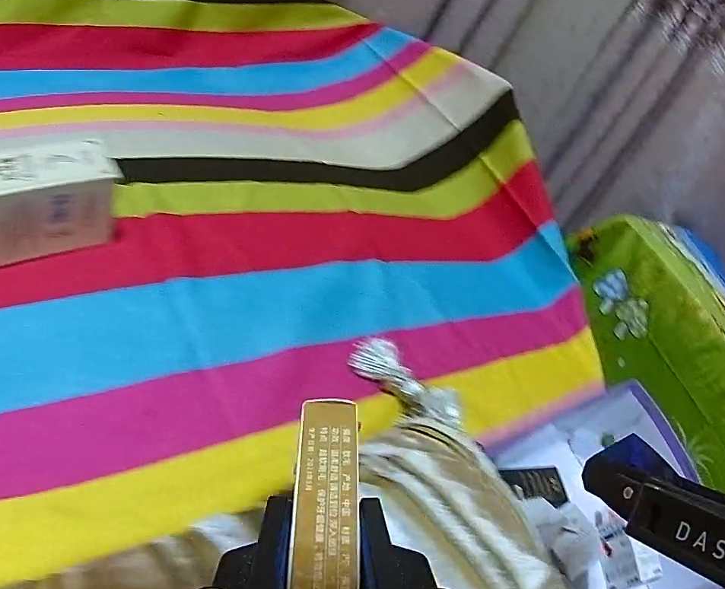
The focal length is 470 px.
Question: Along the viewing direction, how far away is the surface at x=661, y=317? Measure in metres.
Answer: 0.530

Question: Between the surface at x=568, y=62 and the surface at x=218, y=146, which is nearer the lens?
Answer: surface at x=218, y=146

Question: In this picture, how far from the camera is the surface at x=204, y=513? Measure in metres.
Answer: 0.168

